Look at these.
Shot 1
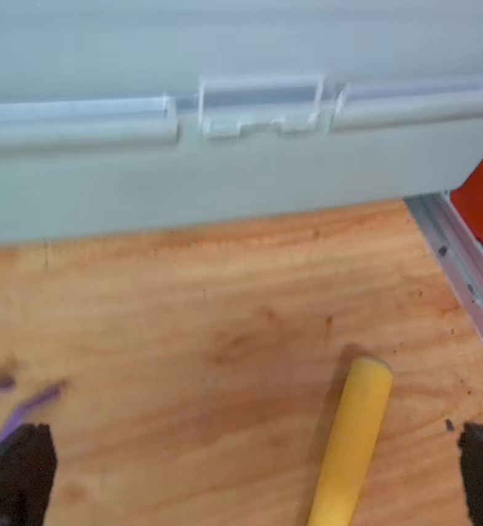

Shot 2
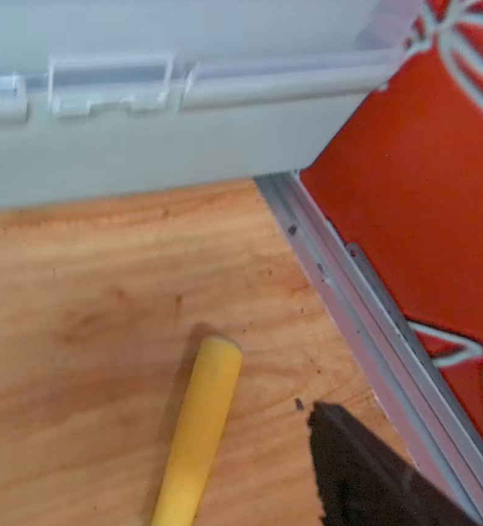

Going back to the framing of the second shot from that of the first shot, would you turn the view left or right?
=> right
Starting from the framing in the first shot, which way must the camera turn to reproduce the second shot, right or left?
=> right
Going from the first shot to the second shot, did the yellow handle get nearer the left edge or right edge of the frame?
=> left edge
